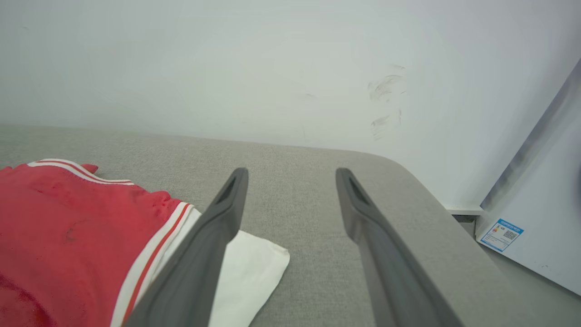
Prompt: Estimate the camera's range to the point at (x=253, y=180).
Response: 32.0 centimeters

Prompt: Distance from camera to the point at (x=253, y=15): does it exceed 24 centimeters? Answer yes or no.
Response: Yes

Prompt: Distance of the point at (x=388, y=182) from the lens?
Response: 38.9 centimeters

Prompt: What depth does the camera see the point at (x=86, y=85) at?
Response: 51.1 centimeters

